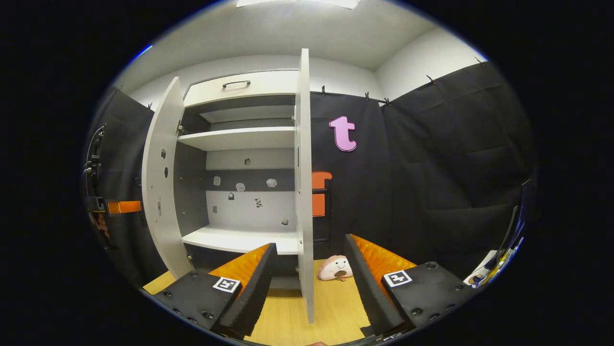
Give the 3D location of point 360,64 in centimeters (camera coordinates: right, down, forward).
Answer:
(80.4, -197.7, 166.5)

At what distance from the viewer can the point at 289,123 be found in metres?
0.728

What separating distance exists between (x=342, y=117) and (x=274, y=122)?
1.734 feet

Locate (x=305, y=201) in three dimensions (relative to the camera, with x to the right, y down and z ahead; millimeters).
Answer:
(-4, 35, 195)

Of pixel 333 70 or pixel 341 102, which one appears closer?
pixel 341 102

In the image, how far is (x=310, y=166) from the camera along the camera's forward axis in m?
0.198

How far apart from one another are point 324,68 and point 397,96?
1051mm

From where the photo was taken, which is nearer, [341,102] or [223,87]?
[223,87]

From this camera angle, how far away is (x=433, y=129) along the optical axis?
0.665 metres

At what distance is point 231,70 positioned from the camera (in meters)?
1.208

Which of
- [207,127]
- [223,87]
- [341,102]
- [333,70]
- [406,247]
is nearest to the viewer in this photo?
[223,87]

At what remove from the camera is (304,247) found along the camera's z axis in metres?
0.192

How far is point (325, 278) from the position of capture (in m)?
0.674

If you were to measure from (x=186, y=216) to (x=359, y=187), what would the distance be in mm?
985

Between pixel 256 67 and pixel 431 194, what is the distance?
2146mm

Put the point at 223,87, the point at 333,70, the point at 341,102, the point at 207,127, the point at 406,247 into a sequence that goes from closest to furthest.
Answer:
the point at 223,87 → the point at 207,127 → the point at 406,247 → the point at 341,102 → the point at 333,70

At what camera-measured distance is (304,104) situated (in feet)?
0.669

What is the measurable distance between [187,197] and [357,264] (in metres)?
0.679

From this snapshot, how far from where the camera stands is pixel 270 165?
0.725 metres

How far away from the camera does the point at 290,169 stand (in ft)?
2.412

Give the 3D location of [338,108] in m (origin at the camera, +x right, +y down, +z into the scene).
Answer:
(0.224, -0.572, 1.019)

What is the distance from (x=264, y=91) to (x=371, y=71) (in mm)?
2277

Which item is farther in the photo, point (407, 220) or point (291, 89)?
point (407, 220)
